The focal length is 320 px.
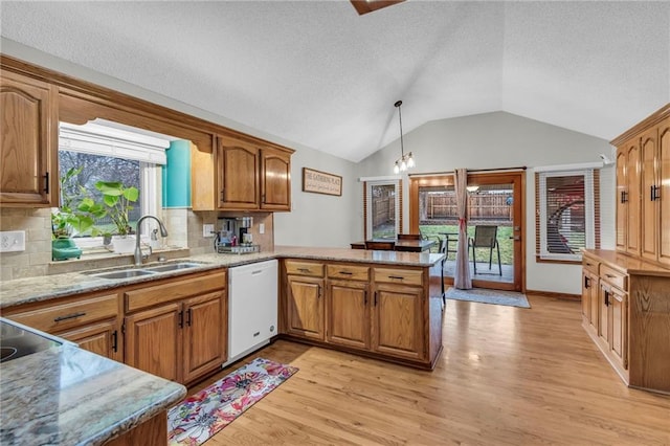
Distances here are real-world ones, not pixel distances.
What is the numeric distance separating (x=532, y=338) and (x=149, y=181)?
4119 mm

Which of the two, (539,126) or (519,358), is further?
(539,126)

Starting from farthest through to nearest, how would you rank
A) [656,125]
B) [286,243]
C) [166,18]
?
1. [286,243]
2. [656,125]
3. [166,18]

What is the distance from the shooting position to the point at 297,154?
14.9 feet

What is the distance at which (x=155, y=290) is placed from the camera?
7.06 feet

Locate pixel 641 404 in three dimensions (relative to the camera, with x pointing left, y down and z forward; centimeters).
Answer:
(-206, 122, 218)

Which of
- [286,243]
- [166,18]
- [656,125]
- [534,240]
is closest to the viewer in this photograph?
[166,18]

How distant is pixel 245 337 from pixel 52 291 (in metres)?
1.50

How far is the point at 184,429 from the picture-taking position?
194 cm

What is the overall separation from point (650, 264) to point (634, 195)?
73 cm

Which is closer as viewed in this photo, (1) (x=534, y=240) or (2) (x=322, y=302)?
(2) (x=322, y=302)

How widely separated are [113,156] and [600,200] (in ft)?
19.8

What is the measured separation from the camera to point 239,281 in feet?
9.12

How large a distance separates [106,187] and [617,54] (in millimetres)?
4136

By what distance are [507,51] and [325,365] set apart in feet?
11.4

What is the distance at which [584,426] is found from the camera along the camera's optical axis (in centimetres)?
196

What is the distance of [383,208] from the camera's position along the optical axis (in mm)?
6293

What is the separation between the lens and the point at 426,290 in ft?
8.61

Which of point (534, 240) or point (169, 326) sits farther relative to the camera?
point (534, 240)

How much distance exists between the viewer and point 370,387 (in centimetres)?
241

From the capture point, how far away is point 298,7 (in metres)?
2.36

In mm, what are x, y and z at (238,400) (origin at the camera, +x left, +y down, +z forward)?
(671, 1229, 2240)

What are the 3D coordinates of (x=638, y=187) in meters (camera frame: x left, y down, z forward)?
(-2.67, -0.31, 2.85)
